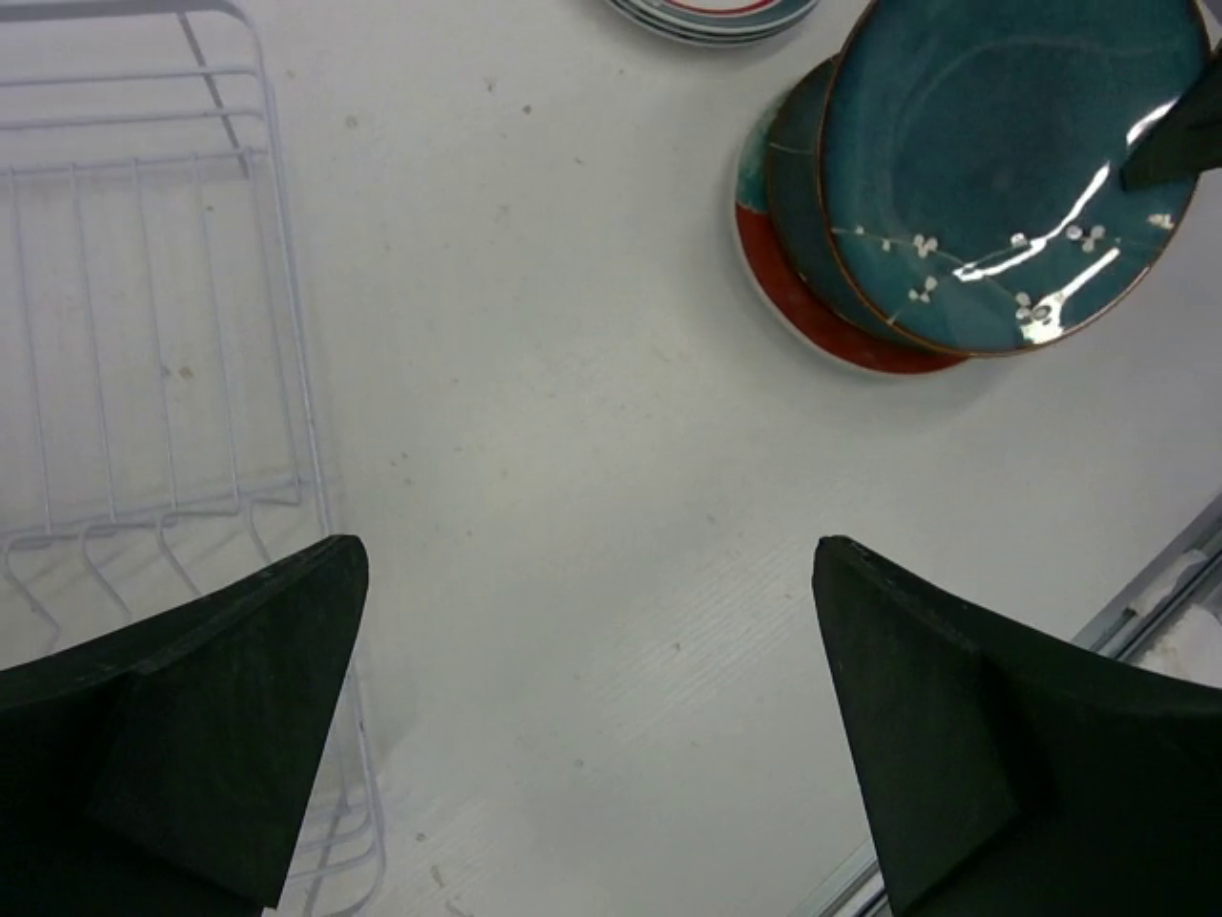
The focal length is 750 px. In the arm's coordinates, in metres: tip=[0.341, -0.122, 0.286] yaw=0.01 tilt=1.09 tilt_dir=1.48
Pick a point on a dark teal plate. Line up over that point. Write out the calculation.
Dark teal plate: pixel (986, 119)
Going straight down, the gripper lands at: (516, 591)
Error right in the picture ≈ 0.229 m
Error up in the picture ≈ 0.238 m
Picture right, in the arm's axes = (cos(yaw), sin(yaw)) = (cos(0.01), sin(0.01)) = (1.000, 0.010)
Picture up, in the arm's axes = (-sin(yaw), cos(yaw)) = (-0.010, 1.000)
Move = error right * picture right + error up * picture up = 0.229 * (1.000, 0.010) + 0.238 * (-0.010, 1.000) = (0.227, 0.240) m
New position = tip + move = (0.341, -0.122) + (0.227, 0.240) = (0.568, 0.118) m
Length of the move = sqrt(0.227^2 + 0.240^2) = 0.330 m
Lined up before the move (within 0.02 m)? 0.330 >= 0.02, so no
